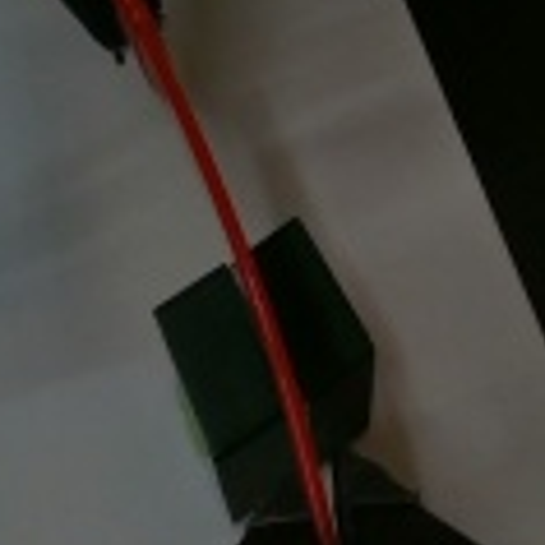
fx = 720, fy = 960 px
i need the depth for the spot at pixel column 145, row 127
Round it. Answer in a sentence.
The camera is 0.21 meters from the spot at pixel column 145, row 127.
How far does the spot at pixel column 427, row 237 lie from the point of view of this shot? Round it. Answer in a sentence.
The camera is 0.19 meters from the spot at pixel column 427, row 237.
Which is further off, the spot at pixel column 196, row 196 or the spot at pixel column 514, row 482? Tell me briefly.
The spot at pixel column 196, row 196, I'd say.
